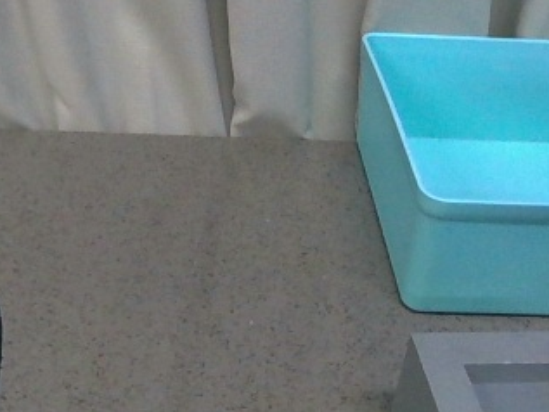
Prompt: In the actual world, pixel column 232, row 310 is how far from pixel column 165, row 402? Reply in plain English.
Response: The distance of pixel column 232, row 310 from pixel column 165, row 402 is about 3.4 inches.

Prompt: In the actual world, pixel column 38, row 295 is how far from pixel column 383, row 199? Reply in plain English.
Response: The distance of pixel column 38, row 295 from pixel column 383, row 199 is about 10.2 inches.

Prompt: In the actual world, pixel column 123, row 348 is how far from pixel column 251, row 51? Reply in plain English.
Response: The distance of pixel column 123, row 348 from pixel column 251, row 51 is about 10.9 inches.

